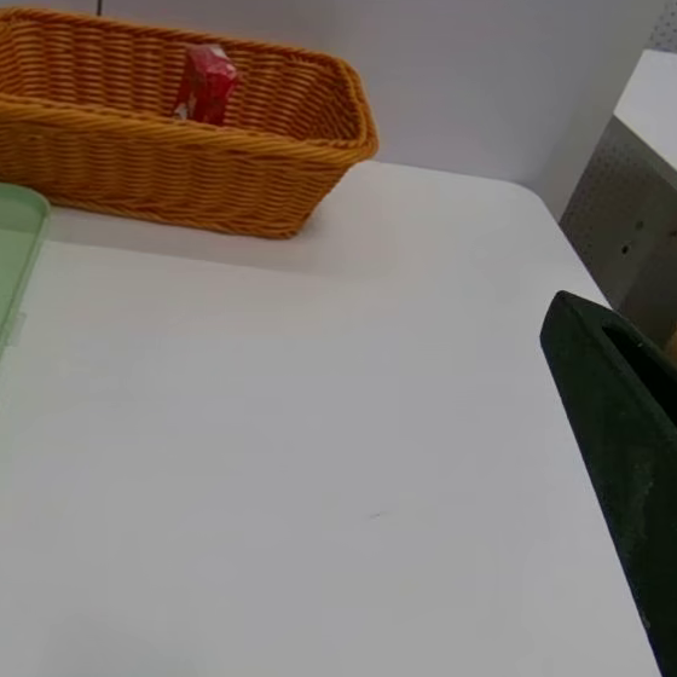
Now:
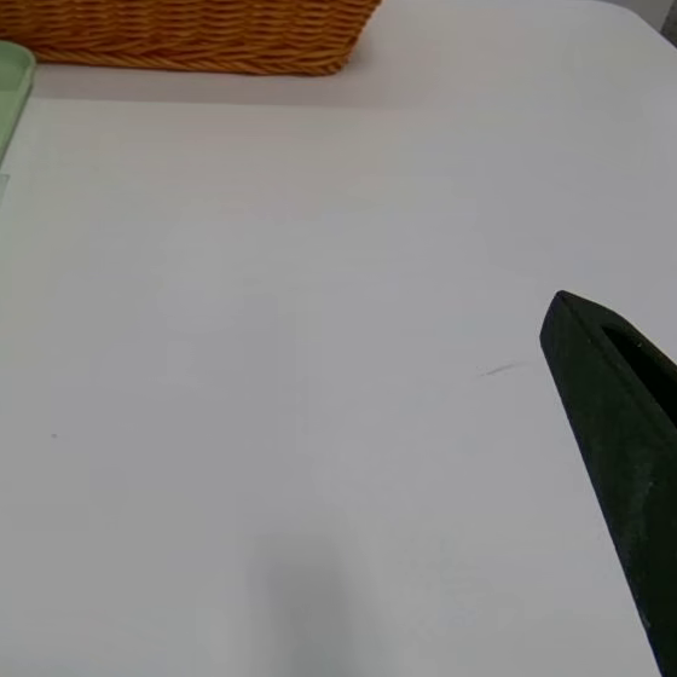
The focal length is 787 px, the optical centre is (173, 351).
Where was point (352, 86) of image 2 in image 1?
[307, 249]
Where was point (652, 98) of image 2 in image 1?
[535, 286]
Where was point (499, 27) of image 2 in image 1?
[428, 206]
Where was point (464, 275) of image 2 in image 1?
[364, 434]
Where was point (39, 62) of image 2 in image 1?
[52, 206]
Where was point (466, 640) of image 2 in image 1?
out of view
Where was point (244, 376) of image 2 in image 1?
[193, 504]
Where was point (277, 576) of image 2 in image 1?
[202, 657]
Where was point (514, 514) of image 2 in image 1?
[370, 626]
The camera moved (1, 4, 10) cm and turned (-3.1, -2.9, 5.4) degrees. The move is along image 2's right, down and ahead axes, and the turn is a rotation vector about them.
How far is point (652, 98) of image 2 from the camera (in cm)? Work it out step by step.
Match in image 1: (535, 286)
Lens distortion: small
With the camera's turn undone = (535, 286) rotated by (3.1, 2.9, -5.4) degrees = (577, 204)
Parallax in y = 204 − 98 = 106 px
Pixels from centre = 204 − 351 = -147 px
Depth = (focal length × move down − pixels from centre × move ahead) ÷ parallax = (787 × 4 − (-147) × 10) ÷ 106 = (3148 − (-1470)) ÷ 106 = 4618 ÷ 106 = 43.6 cm
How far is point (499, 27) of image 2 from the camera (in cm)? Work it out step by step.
Match in image 1: (428, 206)
Lens distortion: small
With the camera's turn undone = (428, 206) rotated by (3.1, 2.9, -5.4) degrees = (459, 132)
Parallax in y = 132 − 27 = 105 px
Pixels from centre = 132 − 351 = -219 px
Depth = (focal length × move down − pixels from centre × move ahead) ÷ parallax = (787 × 4 − (-219) × 10) ÷ 105 = (3148 − (-2190)) ÷ 105 = 5338 ÷ 105 = 50.8 cm
